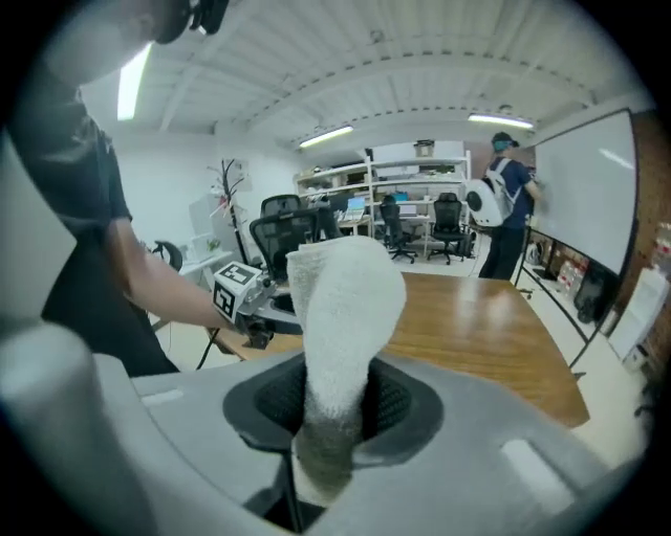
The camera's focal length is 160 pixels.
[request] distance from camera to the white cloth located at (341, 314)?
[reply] 0.07 metres.
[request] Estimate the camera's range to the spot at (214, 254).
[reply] 1.43 metres.
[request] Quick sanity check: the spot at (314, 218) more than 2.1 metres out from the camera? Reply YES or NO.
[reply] NO.
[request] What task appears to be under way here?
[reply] Handling a piece of fabric with grippers
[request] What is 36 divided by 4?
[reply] 36 divided by 4 is 9.
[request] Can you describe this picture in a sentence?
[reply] A fisheye view from a gripper holding a pale piece of fabric near a wooden table, in a white office-like room with chairs, shelves, a whiteboard and two people.
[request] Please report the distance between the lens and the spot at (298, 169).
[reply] 3.69 metres.
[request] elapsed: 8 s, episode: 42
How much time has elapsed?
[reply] 8 s
